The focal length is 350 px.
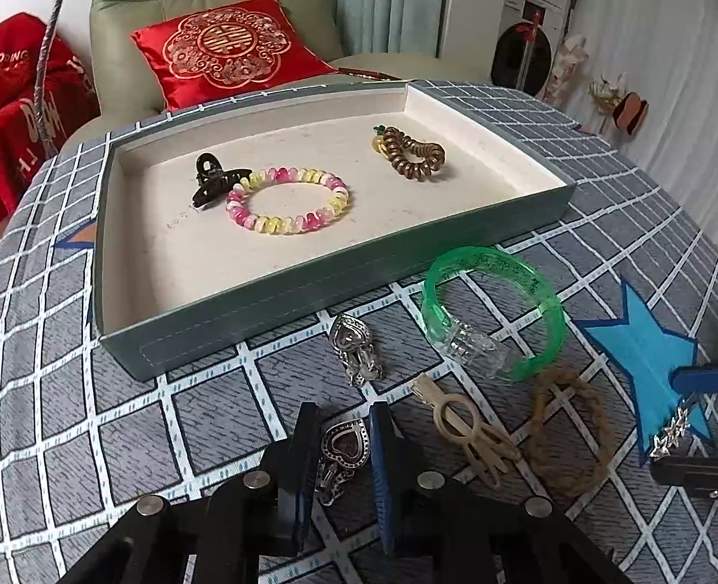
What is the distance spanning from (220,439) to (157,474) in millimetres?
30

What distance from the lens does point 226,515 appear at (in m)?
0.060

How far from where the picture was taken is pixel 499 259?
180 mm

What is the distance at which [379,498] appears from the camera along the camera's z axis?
0.252 ft

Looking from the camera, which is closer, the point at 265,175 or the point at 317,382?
the point at 317,382

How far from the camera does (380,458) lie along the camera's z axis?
88 mm

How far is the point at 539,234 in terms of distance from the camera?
0.218 m

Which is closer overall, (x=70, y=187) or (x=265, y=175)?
(x=265, y=175)

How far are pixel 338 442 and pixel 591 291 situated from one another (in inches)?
7.01

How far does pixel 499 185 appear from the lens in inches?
9.88

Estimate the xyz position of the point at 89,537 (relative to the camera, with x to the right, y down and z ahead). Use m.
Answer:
(-0.106, 0.093, 0.080)

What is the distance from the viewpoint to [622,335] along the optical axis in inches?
6.50

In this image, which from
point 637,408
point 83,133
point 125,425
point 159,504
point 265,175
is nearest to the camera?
point 159,504

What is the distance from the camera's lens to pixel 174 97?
0.616 metres

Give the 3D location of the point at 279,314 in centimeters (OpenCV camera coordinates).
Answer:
(-3.4, 0.9, 14.5)

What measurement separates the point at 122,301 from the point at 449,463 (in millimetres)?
162

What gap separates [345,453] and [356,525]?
0.027m
